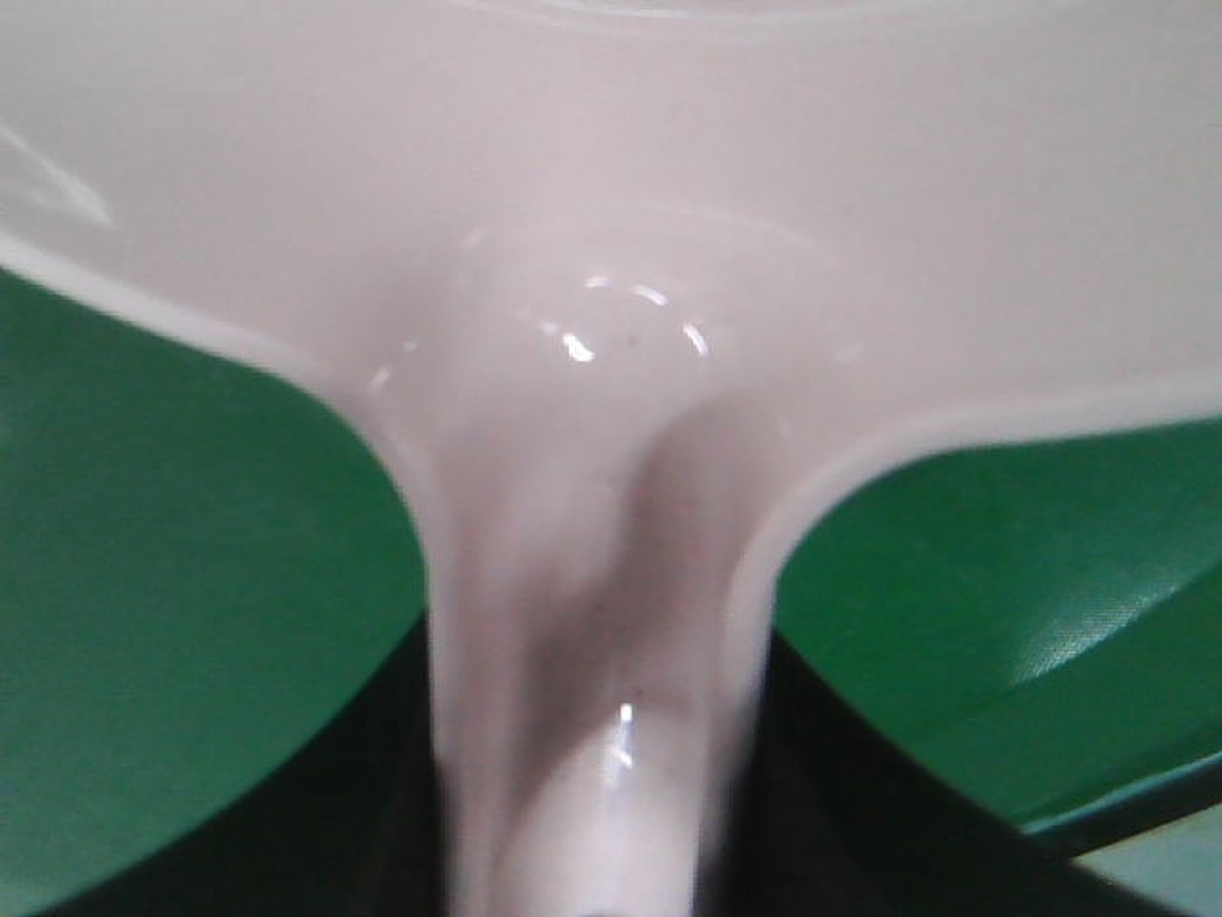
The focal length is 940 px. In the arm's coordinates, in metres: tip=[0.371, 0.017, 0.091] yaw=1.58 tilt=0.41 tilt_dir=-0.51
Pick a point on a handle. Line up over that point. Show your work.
Handle: at (592, 763)
Spot straight below the gripper: (584, 650)
Offset right in the image ≈ 0.004 m
Offset up in the image ≈ 0.012 m, ignoring height (the point only appears below the landing spot because of the viewpoint)
Image right, in the arm's axes = (cos(yaw), sin(yaw)) = (cos(1.58), sin(1.58)) = (-0.009, 1.000)
Image up, in the arm's axes = (-sin(yaw), cos(yaw)) = (-1.000, -0.009)
Move = offset right × image right + offset up × image up = 0.004 × (-0.009, 1.000) + 0.012 × (-1.000, -0.009) = (-0.012, 0.004) m
Goal = tip + move = (0.371, 0.017) + (-0.012, 0.004) = (0.359, 0.021) m
Distance to move = √((-0.012)² + 0.004²) = 0.013 m
Lined up already (within 0.02 m)? 0.013 < 0.02, so yes
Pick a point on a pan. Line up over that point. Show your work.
Pan: at (613, 230)
Spot straight below the gripper: (584, 650)
Offset right in the image ≈ -0.005 m, ignoring height (the point only appears right of the landing spot because of the viewpoint)
Offset up in the image ≈ 0.042 m
Image right, in the arm's axes = (cos(yaw), sin(yaw)) = (cos(1.58), sin(1.58)) = (-0.009, 1.000)
Image up, in the arm's axes = (-sin(yaw), cos(yaw)) = (-1.000, -0.009)
Move = offset right × image right + offset up × image up = -0.005 × (-0.009, 1.000) + 0.042 × (-1.000, -0.009) = (-0.042, -0.005) m
Goal = tip + move = (0.371, 0.017) + (-0.042, -0.005) = (0.329, 0.012) m
Distance to move = √((-0.042)² + (-0.005)²) = 0.042 m
Lined up already (within 0.02 m)? 0.042 ≥ 0.02, so no
